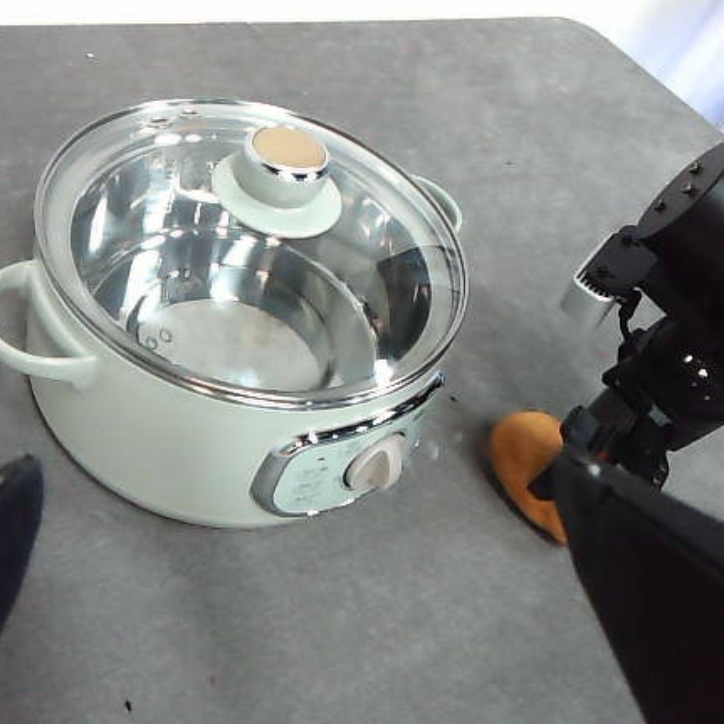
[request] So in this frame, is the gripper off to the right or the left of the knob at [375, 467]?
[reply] left
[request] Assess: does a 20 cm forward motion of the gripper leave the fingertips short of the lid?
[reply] yes
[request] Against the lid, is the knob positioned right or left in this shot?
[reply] right
